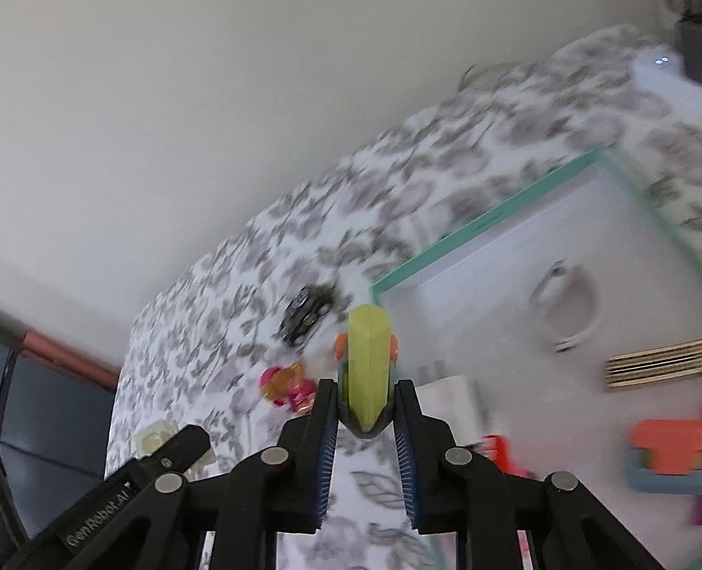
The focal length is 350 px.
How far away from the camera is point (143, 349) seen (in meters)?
0.721

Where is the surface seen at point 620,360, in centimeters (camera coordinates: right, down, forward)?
(16.1, 4.4, 16.0)

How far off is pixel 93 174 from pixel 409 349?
66.2 cm

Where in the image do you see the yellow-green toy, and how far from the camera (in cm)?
[367,372], 10.2 cm

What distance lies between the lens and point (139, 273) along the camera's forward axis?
0.778m

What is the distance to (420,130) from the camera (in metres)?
0.410

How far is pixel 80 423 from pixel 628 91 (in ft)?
6.512

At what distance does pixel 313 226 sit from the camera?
1.520 ft

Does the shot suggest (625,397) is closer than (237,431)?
Yes

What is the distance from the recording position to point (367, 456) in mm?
261

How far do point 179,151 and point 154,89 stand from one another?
0.123 m

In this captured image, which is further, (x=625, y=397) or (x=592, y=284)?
(x=592, y=284)

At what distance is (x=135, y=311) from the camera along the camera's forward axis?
3.065 feet

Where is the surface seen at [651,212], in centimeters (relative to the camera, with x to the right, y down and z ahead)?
(20.8, -5.3, 17.3)

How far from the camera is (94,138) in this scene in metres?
0.463

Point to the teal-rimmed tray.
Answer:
[486,218]

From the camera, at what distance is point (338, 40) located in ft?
1.235

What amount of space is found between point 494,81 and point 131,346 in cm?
98.0

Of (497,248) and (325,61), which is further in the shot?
(325,61)
